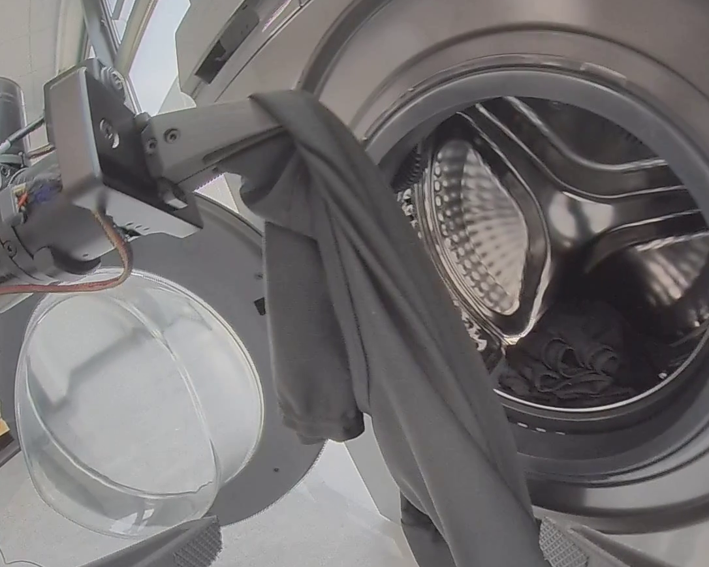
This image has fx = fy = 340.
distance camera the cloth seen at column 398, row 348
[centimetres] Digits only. 14.2
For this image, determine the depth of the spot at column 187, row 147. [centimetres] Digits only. 13.8
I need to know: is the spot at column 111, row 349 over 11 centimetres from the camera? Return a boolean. true
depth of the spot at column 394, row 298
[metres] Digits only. 0.143
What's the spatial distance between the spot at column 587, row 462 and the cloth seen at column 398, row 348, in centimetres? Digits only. 22.5
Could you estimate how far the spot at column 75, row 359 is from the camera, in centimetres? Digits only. 28.4
